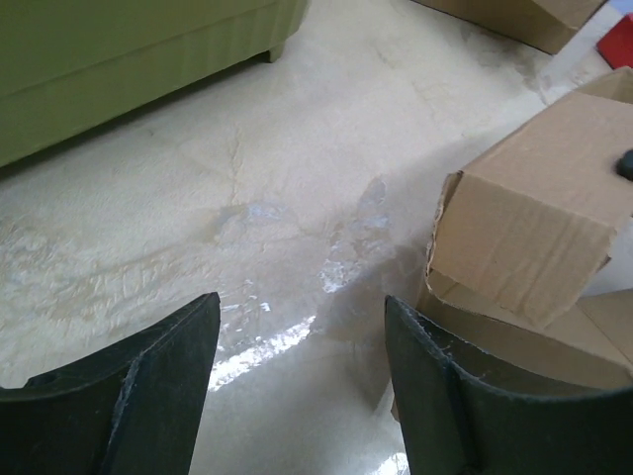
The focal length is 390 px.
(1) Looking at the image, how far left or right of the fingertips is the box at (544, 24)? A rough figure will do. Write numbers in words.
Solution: right by twenty-four centimetres
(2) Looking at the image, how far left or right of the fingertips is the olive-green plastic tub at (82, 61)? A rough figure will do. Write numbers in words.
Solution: left by nine centimetres
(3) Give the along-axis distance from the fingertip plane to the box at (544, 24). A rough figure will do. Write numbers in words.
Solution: thirty-four centimetres
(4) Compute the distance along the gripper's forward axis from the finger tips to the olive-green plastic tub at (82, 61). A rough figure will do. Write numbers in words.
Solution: eight centimetres
